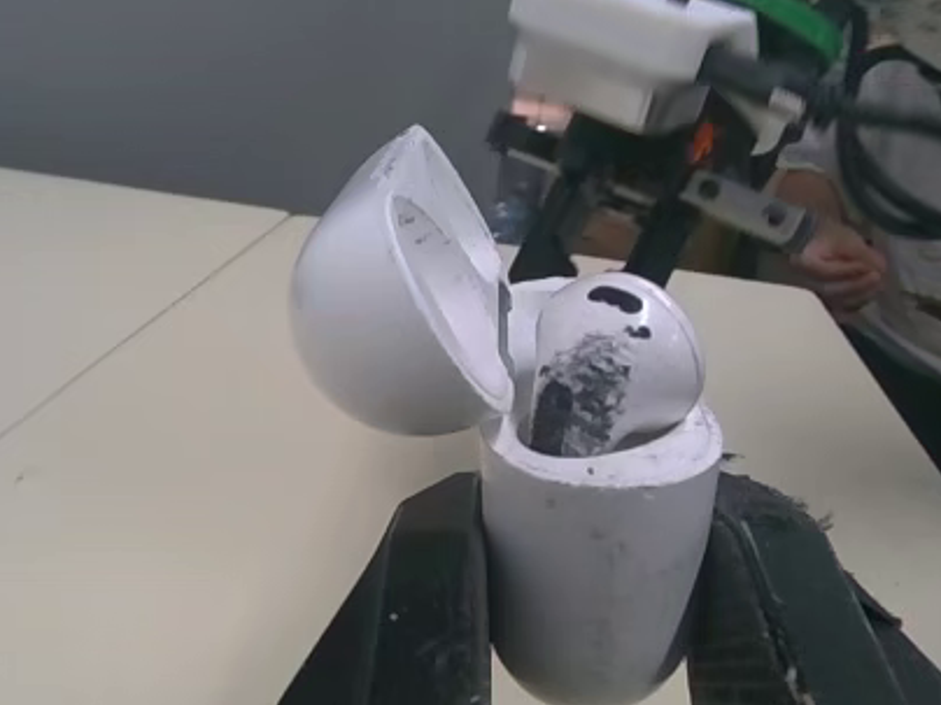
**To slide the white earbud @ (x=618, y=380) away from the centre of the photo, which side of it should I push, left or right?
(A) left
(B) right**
(A) left

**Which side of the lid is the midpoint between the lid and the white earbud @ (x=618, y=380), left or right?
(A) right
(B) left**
(A) right

